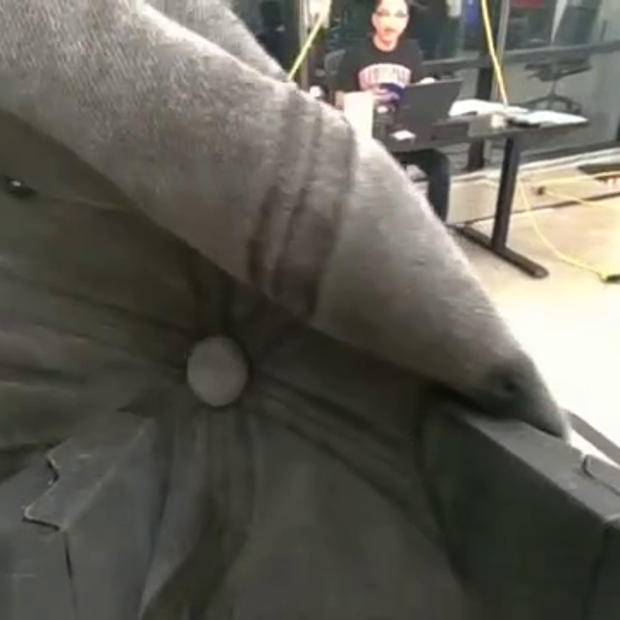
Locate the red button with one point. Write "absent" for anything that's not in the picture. absent
